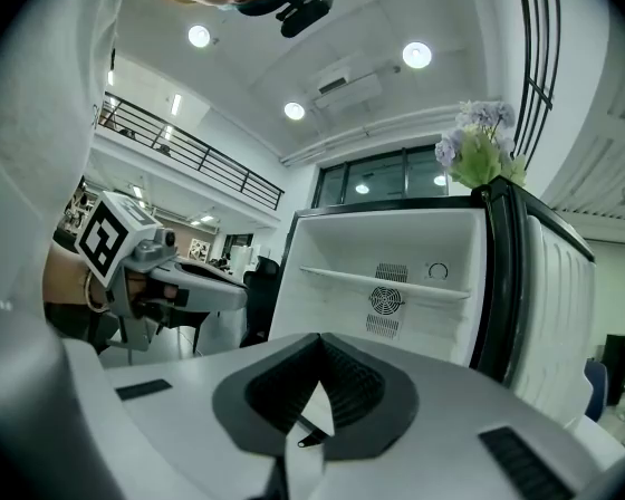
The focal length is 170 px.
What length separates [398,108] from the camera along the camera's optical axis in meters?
3.050

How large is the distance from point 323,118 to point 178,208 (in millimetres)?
5238

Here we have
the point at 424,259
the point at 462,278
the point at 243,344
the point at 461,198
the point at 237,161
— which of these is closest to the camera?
the point at 461,198

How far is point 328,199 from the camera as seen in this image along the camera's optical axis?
4.602 meters

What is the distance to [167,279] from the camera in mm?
129

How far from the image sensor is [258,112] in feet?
12.402

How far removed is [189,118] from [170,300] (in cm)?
536.7

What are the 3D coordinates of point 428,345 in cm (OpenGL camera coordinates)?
(27.1, -22.7, -31.6)

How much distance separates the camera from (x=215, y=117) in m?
3.529

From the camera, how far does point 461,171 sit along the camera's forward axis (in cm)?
17.8

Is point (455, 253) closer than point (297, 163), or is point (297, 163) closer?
point (455, 253)

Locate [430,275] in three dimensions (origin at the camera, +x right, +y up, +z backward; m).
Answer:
(0.294, -0.063, -0.365)

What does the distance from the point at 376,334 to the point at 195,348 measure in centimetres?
192.9

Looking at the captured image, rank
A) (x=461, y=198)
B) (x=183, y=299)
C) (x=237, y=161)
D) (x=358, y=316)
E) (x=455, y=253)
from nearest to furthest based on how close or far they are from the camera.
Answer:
1. (x=183, y=299)
2. (x=461, y=198)
3. (x=455, y=253)
4. (x=358, y=316)
5. (x=237, y=161)

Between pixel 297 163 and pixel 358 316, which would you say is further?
pixel 297 163

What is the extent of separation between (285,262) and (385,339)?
333 millimetres

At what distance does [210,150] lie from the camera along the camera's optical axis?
3.569 m

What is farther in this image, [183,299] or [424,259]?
[424,259]

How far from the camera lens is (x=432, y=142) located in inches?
118.77

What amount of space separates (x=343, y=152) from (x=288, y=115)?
175.1 centimetres

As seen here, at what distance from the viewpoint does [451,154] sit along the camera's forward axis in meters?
0.186

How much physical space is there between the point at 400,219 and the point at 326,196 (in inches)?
183.16

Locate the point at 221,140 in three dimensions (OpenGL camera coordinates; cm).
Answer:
(-244.7, 292.0, -375.3)
